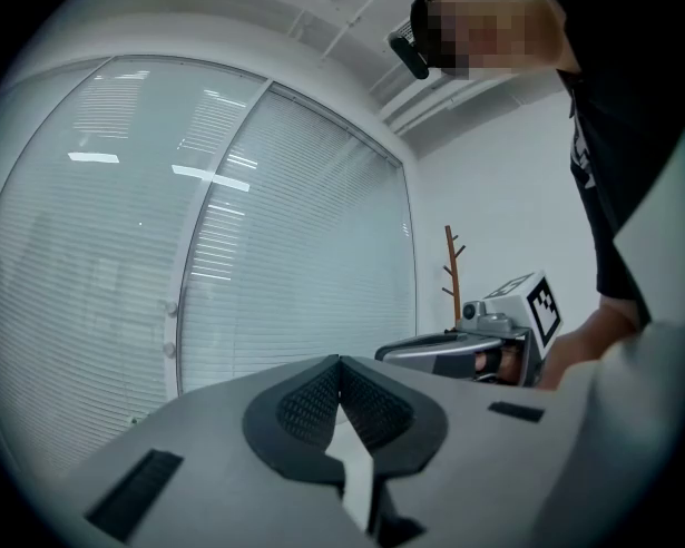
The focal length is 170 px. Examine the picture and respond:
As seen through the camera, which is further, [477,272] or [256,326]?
[477,272]

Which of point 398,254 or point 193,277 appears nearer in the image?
point 193,277

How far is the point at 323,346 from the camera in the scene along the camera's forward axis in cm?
58.2

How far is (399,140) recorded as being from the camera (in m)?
1.263

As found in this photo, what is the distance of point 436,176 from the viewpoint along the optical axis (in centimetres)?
124.2

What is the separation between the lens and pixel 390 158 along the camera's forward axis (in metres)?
1.116

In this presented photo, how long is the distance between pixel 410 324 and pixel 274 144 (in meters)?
1.132

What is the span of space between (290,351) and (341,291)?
294mm

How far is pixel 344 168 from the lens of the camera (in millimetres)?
794

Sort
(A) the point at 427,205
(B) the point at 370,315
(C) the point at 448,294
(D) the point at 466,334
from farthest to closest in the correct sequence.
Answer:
1. (A) the point at 427,205
2. (C) the point at 448,294
3. (B) the point at 370,315
4. (D) the point at 466,334

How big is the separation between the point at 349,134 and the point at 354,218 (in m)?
0.635

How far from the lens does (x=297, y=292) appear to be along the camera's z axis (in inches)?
22.02

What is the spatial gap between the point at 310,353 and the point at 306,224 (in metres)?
0.475

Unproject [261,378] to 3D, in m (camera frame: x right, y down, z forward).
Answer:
(-0.041, 0.053, 0.072)

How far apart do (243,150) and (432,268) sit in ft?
4.255

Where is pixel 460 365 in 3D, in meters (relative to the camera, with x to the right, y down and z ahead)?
(0.093, 0.072, 0.107)

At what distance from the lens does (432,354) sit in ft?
0.381

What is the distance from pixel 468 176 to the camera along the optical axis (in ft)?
3.349

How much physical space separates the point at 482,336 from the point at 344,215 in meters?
0.701

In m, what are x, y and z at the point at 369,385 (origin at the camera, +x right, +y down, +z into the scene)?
(0.014, 0.058, 0.078)

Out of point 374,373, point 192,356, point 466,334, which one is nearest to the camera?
point 374,373

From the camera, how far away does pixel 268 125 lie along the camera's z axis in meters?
0.569

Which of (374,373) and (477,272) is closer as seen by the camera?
(374,373)
